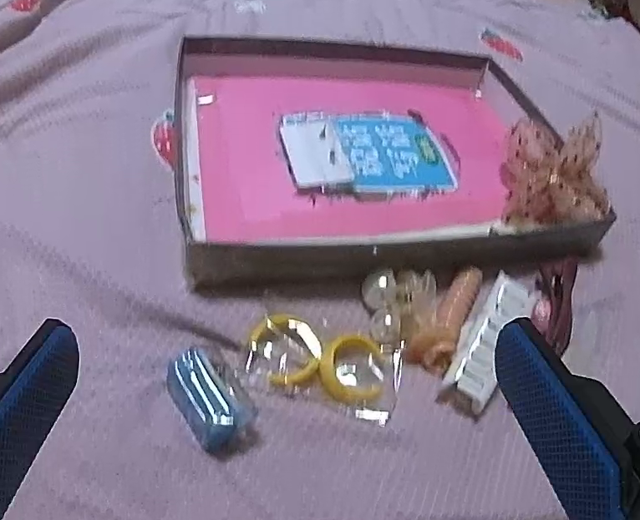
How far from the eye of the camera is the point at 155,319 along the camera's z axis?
260 mm

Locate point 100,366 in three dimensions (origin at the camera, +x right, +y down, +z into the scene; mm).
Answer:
(-108, 56, 238)

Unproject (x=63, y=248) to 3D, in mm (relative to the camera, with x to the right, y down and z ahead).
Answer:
(-148, -3, 273)

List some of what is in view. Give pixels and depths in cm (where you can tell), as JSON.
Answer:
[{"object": "blue clip", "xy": [211, 399], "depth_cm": 22.2}, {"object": "dotted scrunchie", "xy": [556, 172], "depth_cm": 36.3}, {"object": "shallow box", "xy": [552, 239], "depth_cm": 32.5}, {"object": "lilac quilt", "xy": [51, 172], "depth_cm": 31.0}, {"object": "white comb clip", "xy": [485, 347]}, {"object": "blue booklet", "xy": [389, 155], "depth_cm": 38.2}]

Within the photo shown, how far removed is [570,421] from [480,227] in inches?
11.35

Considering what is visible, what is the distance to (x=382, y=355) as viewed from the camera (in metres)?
0.275

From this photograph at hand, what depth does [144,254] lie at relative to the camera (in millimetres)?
286

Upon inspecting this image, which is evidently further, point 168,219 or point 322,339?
point 168,219

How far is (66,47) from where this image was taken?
375mm

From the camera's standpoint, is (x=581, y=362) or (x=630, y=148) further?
(x=630, y=148)

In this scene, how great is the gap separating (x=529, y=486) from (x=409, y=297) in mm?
128

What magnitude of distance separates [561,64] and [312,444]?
560 mm

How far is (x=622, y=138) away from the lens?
0.487 metres

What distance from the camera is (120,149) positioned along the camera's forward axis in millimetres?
333

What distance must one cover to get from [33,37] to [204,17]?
175 mm

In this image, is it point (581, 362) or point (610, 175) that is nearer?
point (581, 362)

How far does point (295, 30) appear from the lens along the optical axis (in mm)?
485

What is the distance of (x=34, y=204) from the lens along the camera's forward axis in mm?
290
